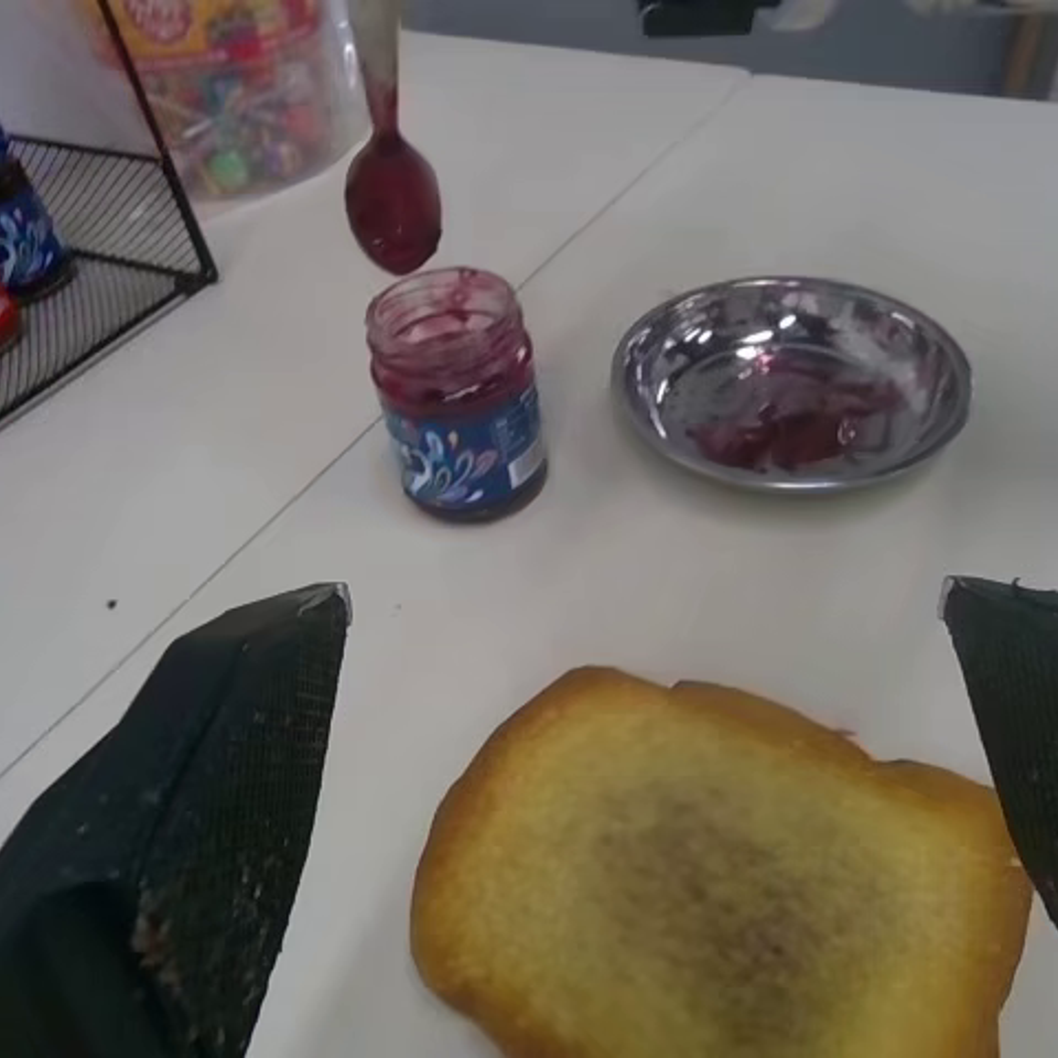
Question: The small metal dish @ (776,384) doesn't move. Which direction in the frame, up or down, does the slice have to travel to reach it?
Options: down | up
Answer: up

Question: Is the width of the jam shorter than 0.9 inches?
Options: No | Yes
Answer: No

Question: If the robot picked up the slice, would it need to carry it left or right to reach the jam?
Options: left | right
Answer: left

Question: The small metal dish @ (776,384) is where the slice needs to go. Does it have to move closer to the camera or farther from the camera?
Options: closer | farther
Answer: farther

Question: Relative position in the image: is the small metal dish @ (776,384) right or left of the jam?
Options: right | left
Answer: right

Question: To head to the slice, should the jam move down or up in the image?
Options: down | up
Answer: down

